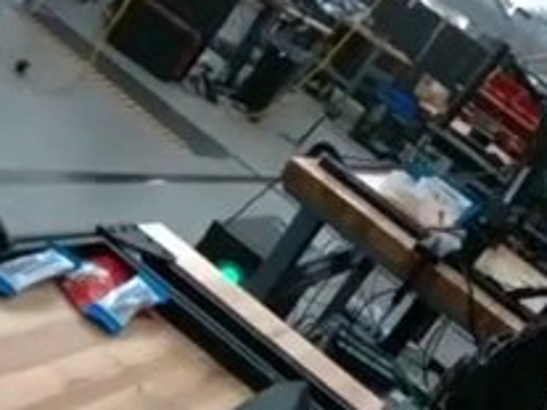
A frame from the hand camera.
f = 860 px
Looking through the camera, the point at [99, 54] is about 5.35 m away.
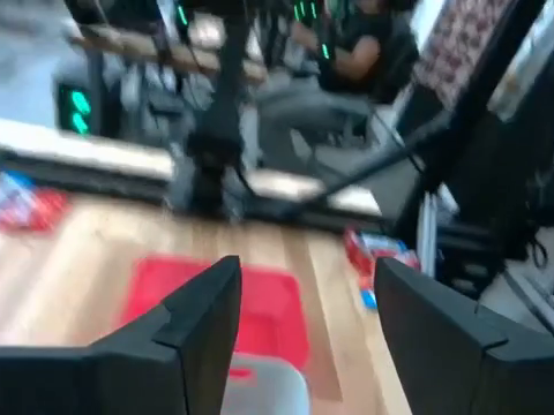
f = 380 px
Looking through the camera, the point at [266, 202] is about 0.65 m away.
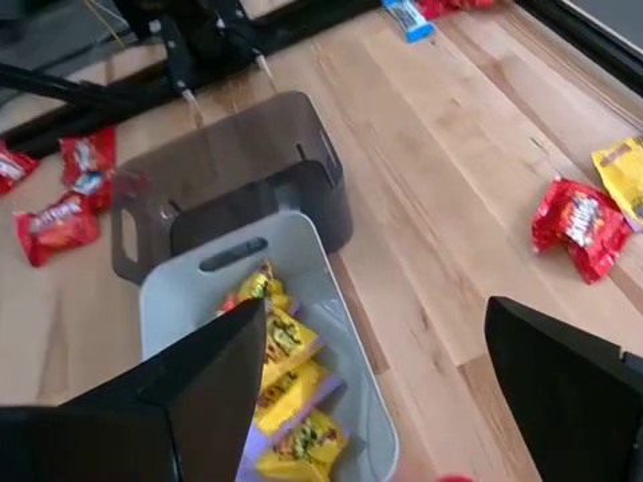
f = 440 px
Looking through the camera, the point at [350, 149] is about 0.46 m away.
